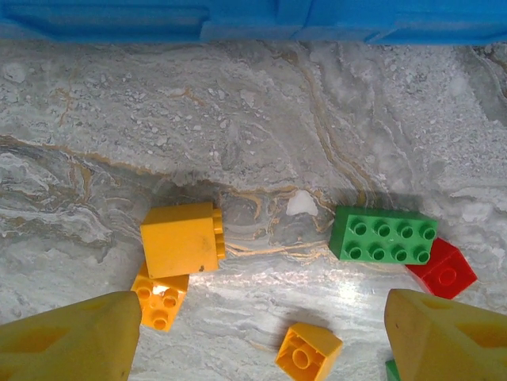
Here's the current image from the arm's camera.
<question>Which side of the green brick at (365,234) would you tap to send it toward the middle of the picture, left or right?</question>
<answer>Right</answer>
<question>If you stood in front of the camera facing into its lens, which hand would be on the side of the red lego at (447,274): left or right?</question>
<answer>Left</answer>
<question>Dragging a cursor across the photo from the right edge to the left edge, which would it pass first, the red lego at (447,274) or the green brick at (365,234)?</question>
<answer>The red lego</answer>
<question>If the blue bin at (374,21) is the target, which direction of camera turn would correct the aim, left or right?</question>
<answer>Right</answer>
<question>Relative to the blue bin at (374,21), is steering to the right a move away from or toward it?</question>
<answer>Toward</answer>
